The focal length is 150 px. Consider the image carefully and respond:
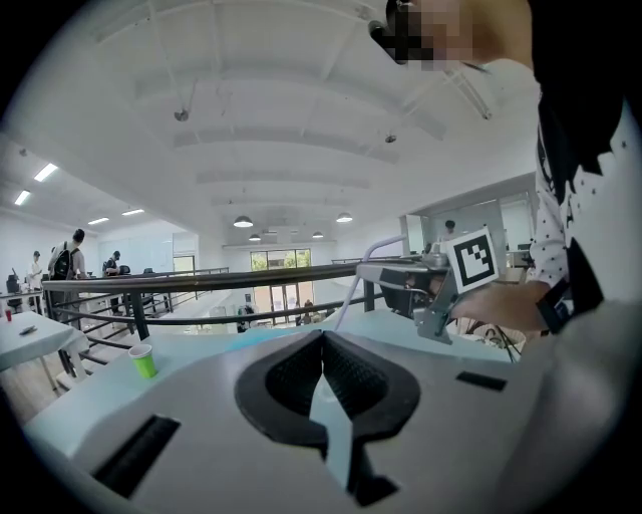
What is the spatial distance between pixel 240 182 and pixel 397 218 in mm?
5055

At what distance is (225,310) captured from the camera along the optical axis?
7.296m

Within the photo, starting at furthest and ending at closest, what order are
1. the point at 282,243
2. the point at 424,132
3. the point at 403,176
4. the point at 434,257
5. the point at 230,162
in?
the point at 282,243, the point at 403,176, the point at 230,162, the point at 424,132, the point at 434,257

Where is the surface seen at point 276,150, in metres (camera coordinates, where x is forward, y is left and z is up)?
(3.170, 1.099, 2.598)

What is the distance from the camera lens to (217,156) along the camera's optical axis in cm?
288.9

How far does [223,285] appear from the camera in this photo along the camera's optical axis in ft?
2.192

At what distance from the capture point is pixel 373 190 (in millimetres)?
5158

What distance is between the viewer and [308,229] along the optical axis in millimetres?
6688

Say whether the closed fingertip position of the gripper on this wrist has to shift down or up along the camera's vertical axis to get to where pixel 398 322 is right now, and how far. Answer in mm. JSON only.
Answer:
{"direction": "down", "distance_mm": 261}

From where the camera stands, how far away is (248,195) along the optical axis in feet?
16.459

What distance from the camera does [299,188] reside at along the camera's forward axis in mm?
5038

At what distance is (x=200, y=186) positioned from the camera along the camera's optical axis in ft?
12.157

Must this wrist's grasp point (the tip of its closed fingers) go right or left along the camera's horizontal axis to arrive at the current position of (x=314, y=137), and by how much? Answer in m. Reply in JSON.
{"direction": "left", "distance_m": 0.172}

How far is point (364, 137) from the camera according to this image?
2.974 m

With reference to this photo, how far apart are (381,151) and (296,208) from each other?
3.791 metres

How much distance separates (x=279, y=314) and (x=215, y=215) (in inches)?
237.29

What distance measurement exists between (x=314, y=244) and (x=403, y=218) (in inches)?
147.72

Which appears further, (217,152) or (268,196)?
(268,196)

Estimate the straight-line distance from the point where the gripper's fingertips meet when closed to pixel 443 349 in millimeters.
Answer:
525

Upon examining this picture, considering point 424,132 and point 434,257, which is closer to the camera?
point 434,257

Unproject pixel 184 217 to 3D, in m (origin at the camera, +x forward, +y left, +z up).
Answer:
(3.241, 3.749, 1.079)

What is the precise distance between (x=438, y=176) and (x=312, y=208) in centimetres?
461.2

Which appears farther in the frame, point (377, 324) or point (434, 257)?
point (377, 324)

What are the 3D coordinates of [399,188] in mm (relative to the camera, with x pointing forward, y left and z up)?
(4092, -2371, 2086)

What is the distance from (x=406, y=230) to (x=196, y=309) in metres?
6.836

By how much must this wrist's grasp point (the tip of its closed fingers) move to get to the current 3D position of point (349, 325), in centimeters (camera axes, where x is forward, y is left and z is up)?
(57.6, -12.6, -27.8)

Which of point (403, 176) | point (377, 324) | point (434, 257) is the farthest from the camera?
point (403, 176)
